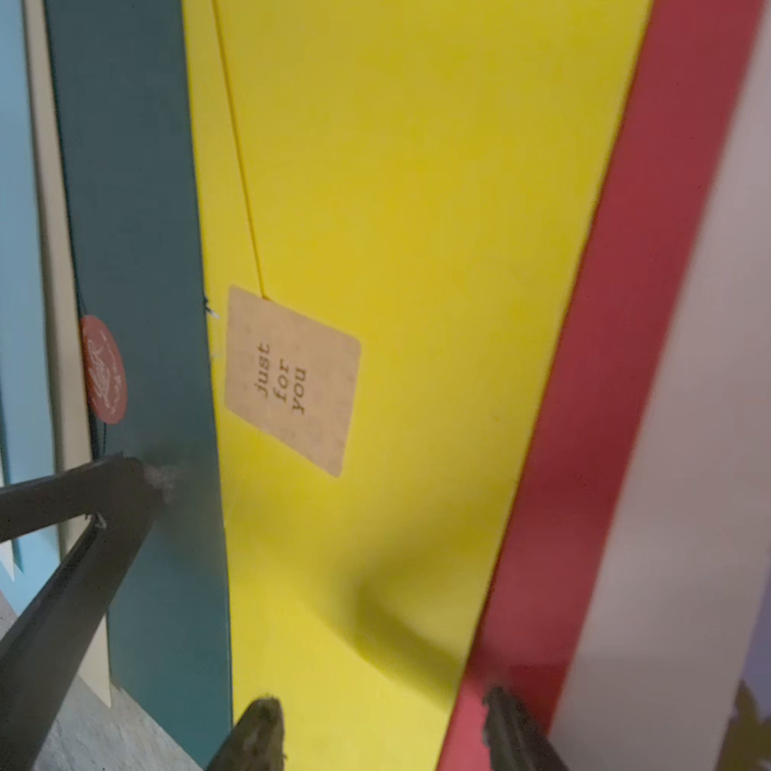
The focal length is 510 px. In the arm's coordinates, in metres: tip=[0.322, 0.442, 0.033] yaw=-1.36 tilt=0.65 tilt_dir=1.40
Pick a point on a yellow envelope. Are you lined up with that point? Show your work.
Yellow envelope: pixel (411, 78)
Where the gripper would land if it went straight down: (424, 675)
Error right in the image ≈ -0.002 m
Error up in the image ≈ 0.101 m
Image right, in the arm's axes = (cos(yaw), sin(yaw)) = (cos(-1.36), sin(-1.36)) = (0.209, -0.978)
Image up, in the arm's axes = (-sin(yaw), cos(yaw)) = (0.978, 0.209)
Move = error right * image right + error up * image up = -0.002 * (0.209, -0.978) + 0.101 * (0.978, 0.209) = (0.098, 0.023) m
Goal = tip + move = (0.322, 0.442) + (0.098, 0.023) = (0.420, 0.465) m
Distance to move = sqrt(0.098^2 + 0.023^2) = 0.101 m
Lined up (within 0.02 m)? 0.101 >= 0.02, so no
